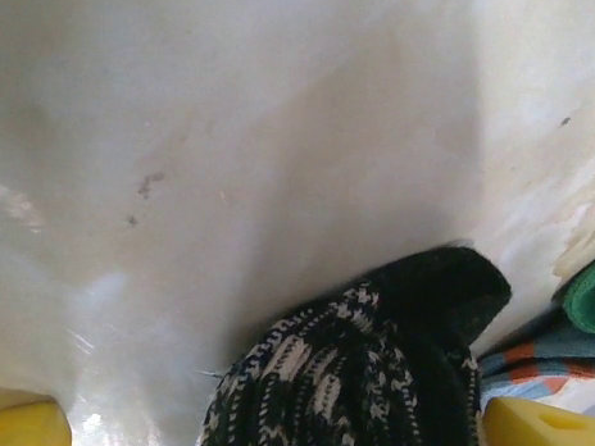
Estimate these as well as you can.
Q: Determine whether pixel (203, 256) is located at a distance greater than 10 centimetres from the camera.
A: No
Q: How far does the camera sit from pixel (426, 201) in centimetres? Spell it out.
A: Nine centimetres
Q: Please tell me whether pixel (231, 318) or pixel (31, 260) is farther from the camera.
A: Pixel (231, 318)
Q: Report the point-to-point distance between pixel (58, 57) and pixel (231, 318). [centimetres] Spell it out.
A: Six centimetres
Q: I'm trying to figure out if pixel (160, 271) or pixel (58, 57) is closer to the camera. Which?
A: Pixel (58, 57)
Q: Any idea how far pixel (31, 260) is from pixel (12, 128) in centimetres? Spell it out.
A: Two centimetres
